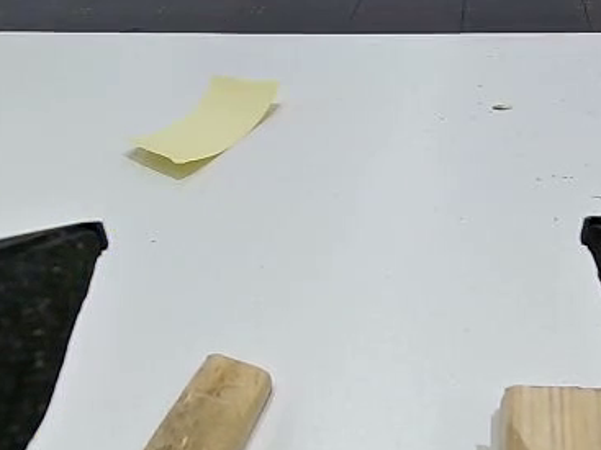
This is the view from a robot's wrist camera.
Q: Let me check the distance from the yellow paper note near (x=207, y=120) to the point at (x=213, y=277).
A: Approx. 124 mm
Q: How far is it from the point at (x=554, y=59) over to the point at (x=523, y=409)?
A: Approx. 250 mm
Q: quick check: the yellow paper note near (x=207, y=120) or the point at (x=346, y=277) closer to cam?
A: The point at (x=346, y=277)
Q: What depth does the camera see the point at (x=300, y=198) at?
A: Approx. 243 mm
Q: Is the point at (x=387, y=59) in excess of 710 mm from the lens? Write 1 for yes and 0 for no.
A: 0
Q: Say the depth of the point at (x=107, y=189).
A: Approx. 277 mm
Q: Kindly provide the distance between the point at (x=300, y=198) and the point at (x=346, y=277).
A: Approx. 57 mm
